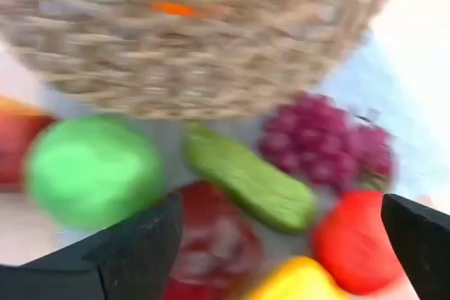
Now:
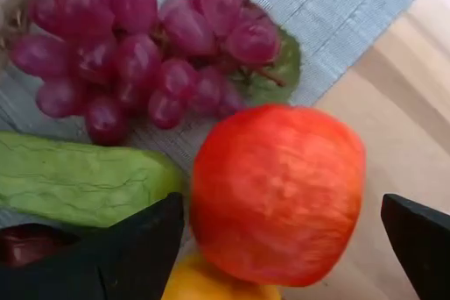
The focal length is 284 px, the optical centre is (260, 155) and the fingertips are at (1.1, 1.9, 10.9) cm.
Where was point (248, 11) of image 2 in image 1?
[385, 149]
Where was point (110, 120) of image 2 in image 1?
[294, 165]
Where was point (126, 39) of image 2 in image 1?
[326, 133]
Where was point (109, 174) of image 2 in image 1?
[288, 190]
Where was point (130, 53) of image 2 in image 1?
[328, 141]
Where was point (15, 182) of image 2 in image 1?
[238, 170]
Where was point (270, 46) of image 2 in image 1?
[386, 168]
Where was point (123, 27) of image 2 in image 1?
[326, 129]
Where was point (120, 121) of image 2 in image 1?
[295, 167]
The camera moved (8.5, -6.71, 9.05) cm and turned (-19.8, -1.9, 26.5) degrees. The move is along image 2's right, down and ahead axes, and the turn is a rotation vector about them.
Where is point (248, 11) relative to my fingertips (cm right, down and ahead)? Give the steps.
Same point in image 1: (385, 149)
Lens distortion: small
Corrected for the turn = (385, 149) rotated by (19.8, 1.9, -26.5) degrees = (368, -19)
Shift in x = 368 - 248 = 120 px
Pixels from centre = 368 - 260 = 108 px
Depth = (focal length * move right - pixels from centre * move ahead) / shift = (284 * 8.5 - 108 * 9.05) / 120 = (2414 - 977.4) / 120 = 1436.6 / 120 = 12.0 cm
Right of the camera = (x - centre x) * depth / focal length = (248 - 260) * 12.0 / 284 = -0.5 cm
Down from the camera = (y - centre y) * depth / focal length = (11 - 155) * 12.0 / 284 = -6.1 cm
Offset = (right, down, depth) - fingertips = (-0.5, -6.1, 12.0) - (1.1, 1.9, 10.9) = (-1.6, -8.0, 1.1) cm
Would closing now pinch that exact spot? no
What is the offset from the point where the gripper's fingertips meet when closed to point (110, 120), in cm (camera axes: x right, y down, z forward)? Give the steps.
Same point in image 1: (294, 165)
Lens distortion: small
Corrected for the turn = (294, 165) rotated by (19.8, 1.9, -26.5) degrees = (283, 47)
Shift in x = 283 - 110 = 173 px
Pixels from centre = 283 - 260 = 23 px
Depth = (focal length * move right - pixels from centre * move ahead) / shift = (284 * 8.5 - 23 * 9.05) / 173 = (2414 - 208.15) / 173 = 2205.85 / 173 = 12.8 cm
Right of the camera = (x - centre x) * depth / focal length = (110 - 260) * 12.8 / 284 = -6.8 cm
Down from the camera = (y - centre y) * depth / focal length = (120 - 155) * 12.8 / 284 = -1.6 cm
Offset = (right, down, depth) - fingertips = (-6.8, -1.6, 12.8) - (1.1, 1.9, 10.9) = (-7.9, -3.5, 1.9) cm
Would closing now pinch that exact spot? no
